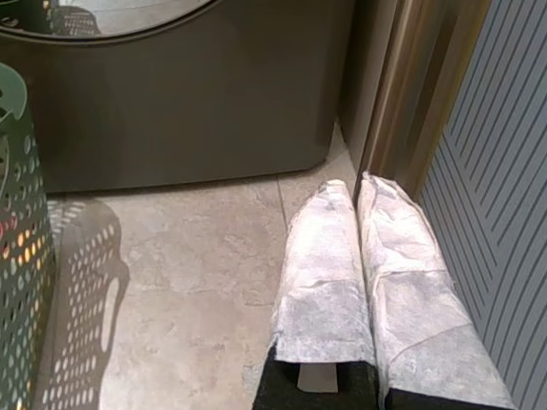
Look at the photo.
Measure the straight-line distance from the surface at (10, 181) to the surface at (71, 141). (in cm) Leave out the unit. 26.1
Compute the depth of the surface at (71, 141) in camera coordinates. (in cm) Leave out the unit. 86.9
What's the z-distance of the surface at (10, 248) from the camera in cm? Leave out the unit. 62.7
In the actual world, the surface at (149, 213) is how far from the surface at (238, 284) in cm? Leave out the unit. 18.6
